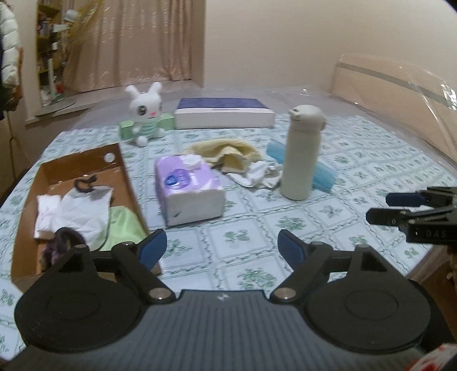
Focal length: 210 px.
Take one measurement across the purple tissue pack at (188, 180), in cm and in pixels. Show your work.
True span ~ 12.1 cm
Edge pixels: (183, 154), (196, 221)
Span in the image = sqrt((196 - 183)**2 + (221 - 154)**2) = 68 px
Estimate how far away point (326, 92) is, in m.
1.690
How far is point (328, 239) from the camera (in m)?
0.314
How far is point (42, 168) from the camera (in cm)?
36.3
